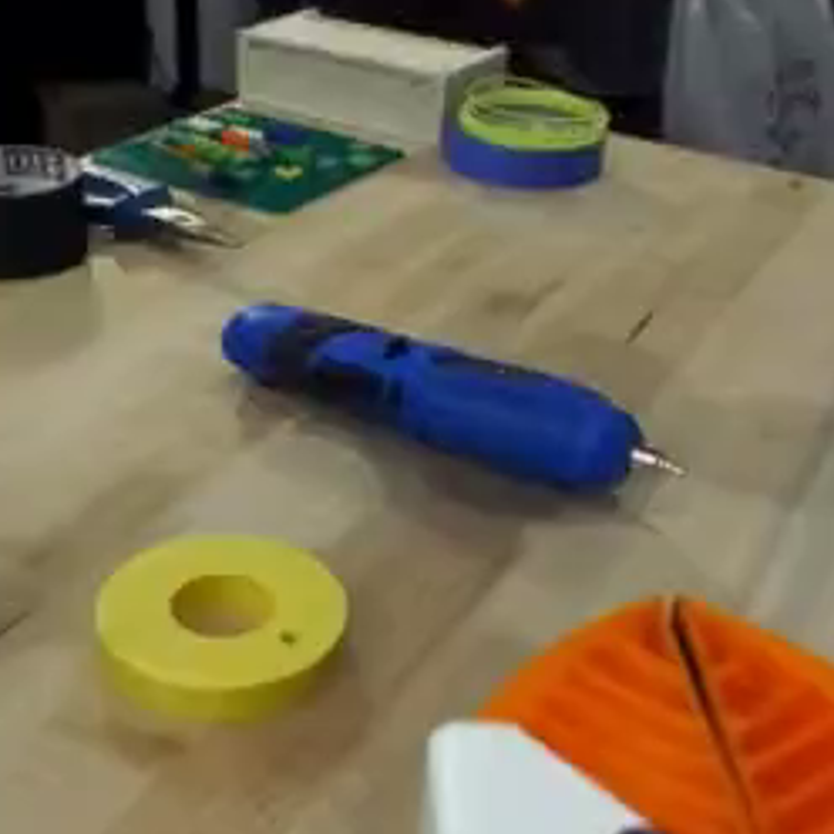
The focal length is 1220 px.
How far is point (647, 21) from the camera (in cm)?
133.0
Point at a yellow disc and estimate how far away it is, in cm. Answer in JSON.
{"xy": [223, 607], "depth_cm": 45.0}
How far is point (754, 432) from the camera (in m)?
0.590
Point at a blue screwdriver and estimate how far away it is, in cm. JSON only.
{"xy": [522, 422], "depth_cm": 51.7}
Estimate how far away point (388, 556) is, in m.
0.490
